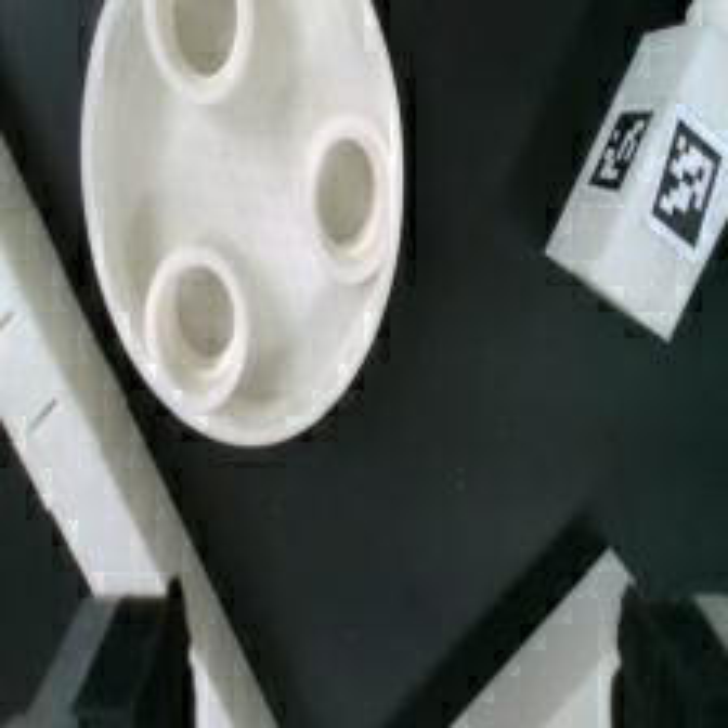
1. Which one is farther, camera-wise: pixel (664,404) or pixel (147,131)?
pixel (664,404)
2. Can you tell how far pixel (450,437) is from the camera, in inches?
8.7
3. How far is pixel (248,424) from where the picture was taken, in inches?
7.0
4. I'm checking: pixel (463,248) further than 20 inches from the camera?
No.
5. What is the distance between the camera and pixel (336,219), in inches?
7.7
